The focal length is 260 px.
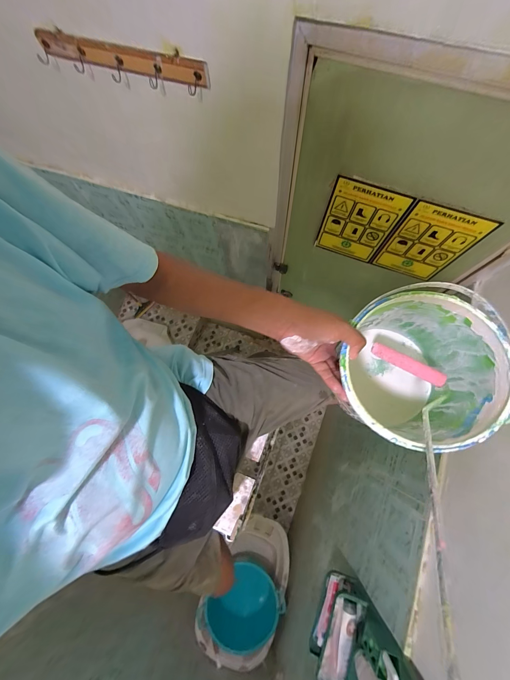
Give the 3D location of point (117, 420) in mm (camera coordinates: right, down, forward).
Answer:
(-140, 82, 266)

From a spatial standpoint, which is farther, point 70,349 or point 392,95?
point 392,95

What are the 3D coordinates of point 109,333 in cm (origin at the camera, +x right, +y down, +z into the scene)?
(-16.8, -0.7, 30.3)

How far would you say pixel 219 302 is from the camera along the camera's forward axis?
337mm

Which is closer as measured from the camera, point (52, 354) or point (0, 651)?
point (52, 354)

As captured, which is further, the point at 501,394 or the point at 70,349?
the point at 501,394

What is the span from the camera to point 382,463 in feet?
3.336

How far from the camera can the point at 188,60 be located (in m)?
0.535

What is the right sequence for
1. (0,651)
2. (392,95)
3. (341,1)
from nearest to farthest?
1. (341,1)
2. (392,95)
3. (0,651)

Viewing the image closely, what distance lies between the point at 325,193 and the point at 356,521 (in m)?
1.221

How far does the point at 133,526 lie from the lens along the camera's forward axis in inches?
12.58

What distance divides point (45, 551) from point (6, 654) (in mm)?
1671

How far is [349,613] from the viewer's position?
2.518ft

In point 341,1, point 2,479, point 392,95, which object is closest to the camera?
point 2,479

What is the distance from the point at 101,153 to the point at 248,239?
0.543 meters

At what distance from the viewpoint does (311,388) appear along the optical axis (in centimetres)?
48.1

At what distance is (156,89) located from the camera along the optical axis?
60.3 cm

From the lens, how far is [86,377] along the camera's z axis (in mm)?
238

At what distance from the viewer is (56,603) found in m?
1.382

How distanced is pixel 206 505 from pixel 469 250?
918 mm

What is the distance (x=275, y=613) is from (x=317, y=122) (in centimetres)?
224.5

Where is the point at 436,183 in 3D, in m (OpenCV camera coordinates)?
(0.425, -0.367, 0.615)

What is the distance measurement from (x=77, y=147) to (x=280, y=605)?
226.4cm
